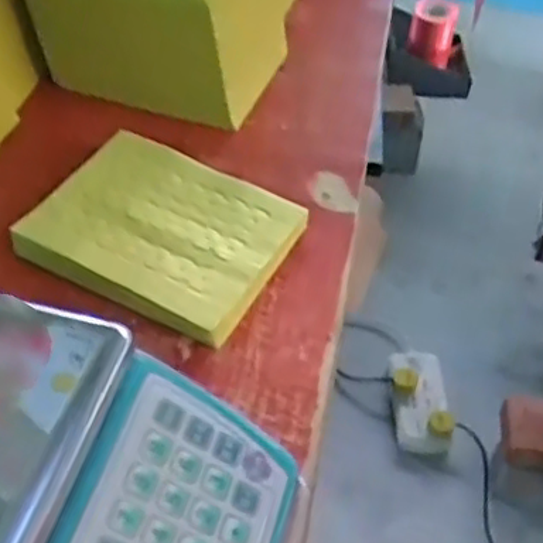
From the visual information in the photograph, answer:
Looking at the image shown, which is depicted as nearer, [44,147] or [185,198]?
[185,198]

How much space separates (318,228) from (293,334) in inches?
3.58

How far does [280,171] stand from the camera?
61.2 centimetres

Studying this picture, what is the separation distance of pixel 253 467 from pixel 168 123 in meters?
0.324

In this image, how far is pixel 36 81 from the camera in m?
0.639

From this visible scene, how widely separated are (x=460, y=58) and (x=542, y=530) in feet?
3.337

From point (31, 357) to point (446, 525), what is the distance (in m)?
1.123

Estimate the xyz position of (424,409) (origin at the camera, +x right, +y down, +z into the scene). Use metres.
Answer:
(0.277, 0.249, 1.450)

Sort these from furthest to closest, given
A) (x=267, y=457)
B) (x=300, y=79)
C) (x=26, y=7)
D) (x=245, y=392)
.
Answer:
(x=300, y=79) > (x=26, y=7) > (x=245, y=392) > (x=267, y=457)

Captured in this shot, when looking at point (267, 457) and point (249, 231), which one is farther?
point (249, 231)

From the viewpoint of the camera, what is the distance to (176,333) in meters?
0.495

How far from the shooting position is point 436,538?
132.0 centimetres

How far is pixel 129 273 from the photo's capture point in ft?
1.647

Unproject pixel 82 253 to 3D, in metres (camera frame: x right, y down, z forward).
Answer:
(-0.121, -0.011, 0.511)

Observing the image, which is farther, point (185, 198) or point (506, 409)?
point (506, 409)

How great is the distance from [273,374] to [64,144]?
26.1 centimetres

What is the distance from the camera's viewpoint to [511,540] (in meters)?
1.354

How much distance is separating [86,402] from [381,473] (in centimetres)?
108.4

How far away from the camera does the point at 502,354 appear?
1.624 meters

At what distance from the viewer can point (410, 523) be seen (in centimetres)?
131.8

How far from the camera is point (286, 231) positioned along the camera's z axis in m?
0.529

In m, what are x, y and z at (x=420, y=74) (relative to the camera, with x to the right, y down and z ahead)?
(0.324, -0.428, 1.770)

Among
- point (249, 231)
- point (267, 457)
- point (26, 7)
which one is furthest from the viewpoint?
point (26, 7)
